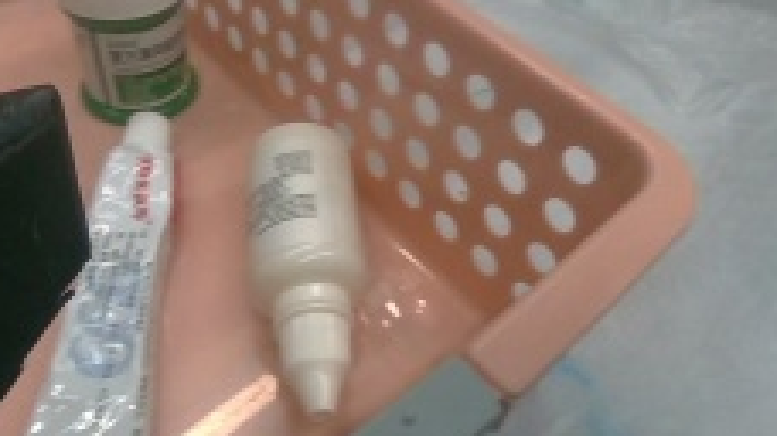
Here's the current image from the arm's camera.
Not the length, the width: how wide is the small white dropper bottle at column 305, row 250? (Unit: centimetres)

2.9

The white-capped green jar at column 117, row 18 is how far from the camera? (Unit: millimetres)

217

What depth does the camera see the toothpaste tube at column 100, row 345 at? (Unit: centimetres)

17.5

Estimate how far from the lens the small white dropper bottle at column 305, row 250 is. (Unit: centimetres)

18.0

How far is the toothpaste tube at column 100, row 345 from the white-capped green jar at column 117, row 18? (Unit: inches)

3.8

